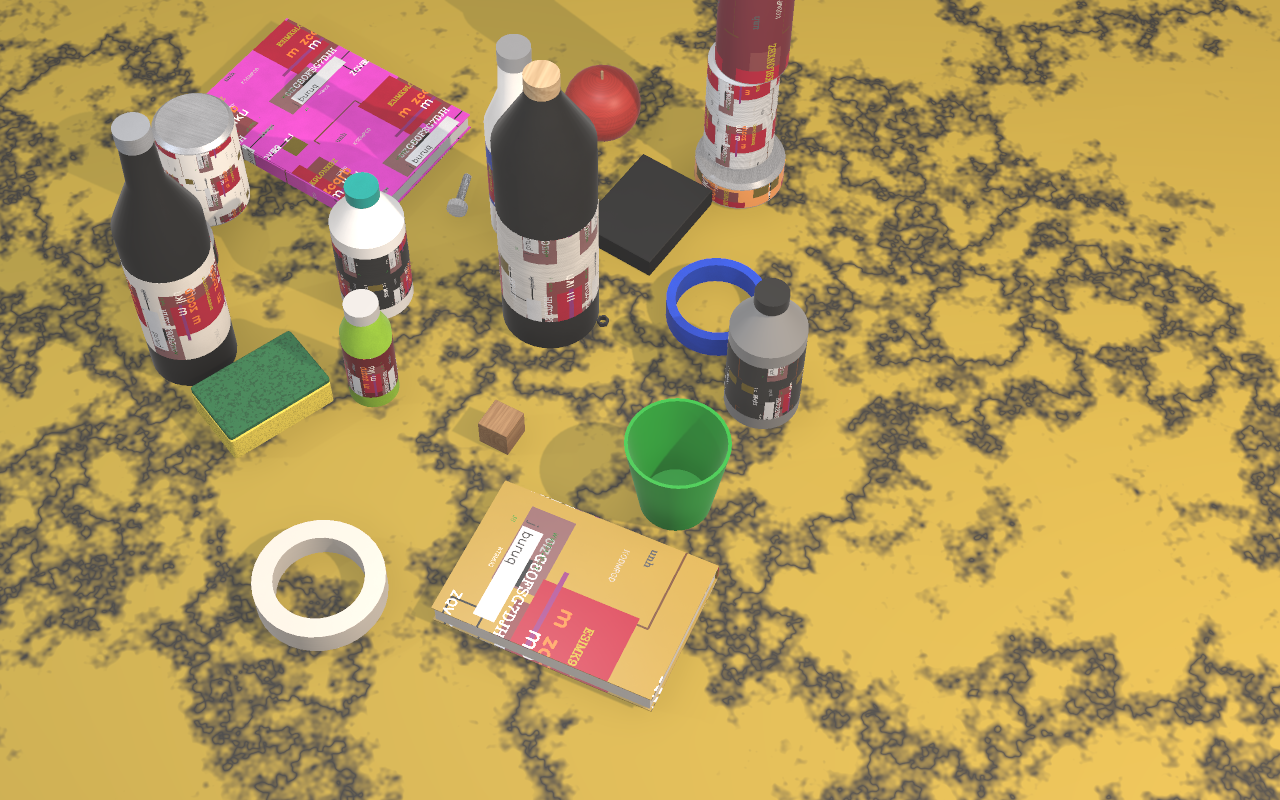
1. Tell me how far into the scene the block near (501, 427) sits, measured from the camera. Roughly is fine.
around 1.8 m
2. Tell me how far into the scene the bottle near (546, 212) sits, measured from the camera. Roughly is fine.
around 1.7 m
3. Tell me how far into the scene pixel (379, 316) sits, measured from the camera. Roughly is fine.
around 1.8 m
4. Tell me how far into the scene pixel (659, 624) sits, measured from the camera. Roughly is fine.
around 1.7 m
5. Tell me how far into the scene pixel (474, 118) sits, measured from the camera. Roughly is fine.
around 2.0 m
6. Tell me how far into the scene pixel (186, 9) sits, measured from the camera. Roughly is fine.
around 2.1 m
